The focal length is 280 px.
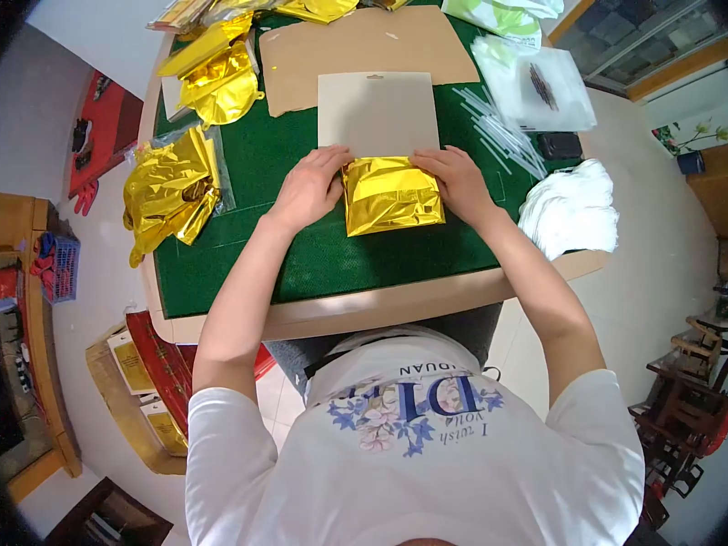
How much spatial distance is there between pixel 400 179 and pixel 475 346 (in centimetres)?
37.4

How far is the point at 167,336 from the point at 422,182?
511mm

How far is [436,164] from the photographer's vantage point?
0.360 m

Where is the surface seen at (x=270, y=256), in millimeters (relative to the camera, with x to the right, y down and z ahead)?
(-113, -20, 326)

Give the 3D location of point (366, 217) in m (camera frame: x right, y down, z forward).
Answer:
(0.003, -0.074, 0.370)

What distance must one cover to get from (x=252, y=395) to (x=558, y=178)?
57.7 cm

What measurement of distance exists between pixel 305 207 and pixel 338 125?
172 millimetres

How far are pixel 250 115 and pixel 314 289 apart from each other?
1.045 feet

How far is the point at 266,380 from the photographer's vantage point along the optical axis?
1.430 m

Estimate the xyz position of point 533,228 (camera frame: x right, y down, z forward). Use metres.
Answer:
(0.270, -0.071, 0.383)

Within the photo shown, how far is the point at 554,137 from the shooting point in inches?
15.24

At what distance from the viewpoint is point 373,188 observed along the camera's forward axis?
0.370 metres

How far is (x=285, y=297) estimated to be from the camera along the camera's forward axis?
421mm

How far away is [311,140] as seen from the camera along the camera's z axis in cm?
40.4

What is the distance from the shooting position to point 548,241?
36.5cm

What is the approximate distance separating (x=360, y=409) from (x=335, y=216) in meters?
0.268

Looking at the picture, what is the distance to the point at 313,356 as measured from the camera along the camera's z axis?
0.534 metres

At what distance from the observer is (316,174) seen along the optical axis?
1.132ft
